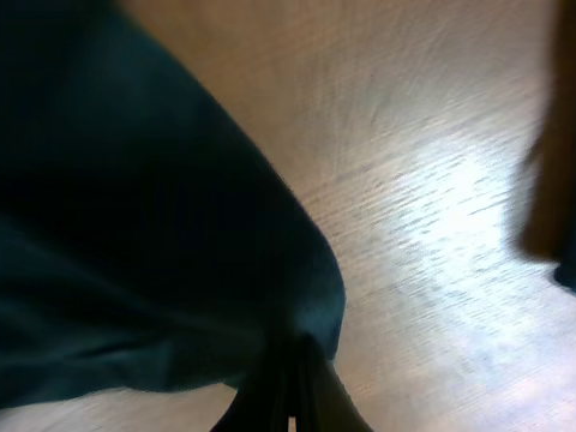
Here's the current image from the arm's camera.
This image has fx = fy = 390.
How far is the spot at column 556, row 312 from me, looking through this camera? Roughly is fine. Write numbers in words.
One hundred eighty-three millimetres
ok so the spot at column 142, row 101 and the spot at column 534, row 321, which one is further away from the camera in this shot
The spot at column 534, row 321
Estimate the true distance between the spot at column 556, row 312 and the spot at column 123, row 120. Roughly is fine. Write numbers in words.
Two hundred five millimetres
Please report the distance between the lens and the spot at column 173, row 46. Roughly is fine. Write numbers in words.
One hundred sixteen millimetres
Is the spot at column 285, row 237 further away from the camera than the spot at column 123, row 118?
Yes
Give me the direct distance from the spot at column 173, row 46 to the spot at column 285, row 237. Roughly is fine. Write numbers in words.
Seventy-four millimetres
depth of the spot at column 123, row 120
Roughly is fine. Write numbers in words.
One hundred twenty-five millimetres
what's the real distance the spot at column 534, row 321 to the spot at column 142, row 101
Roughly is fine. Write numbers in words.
One hundred ninety-four millimetres
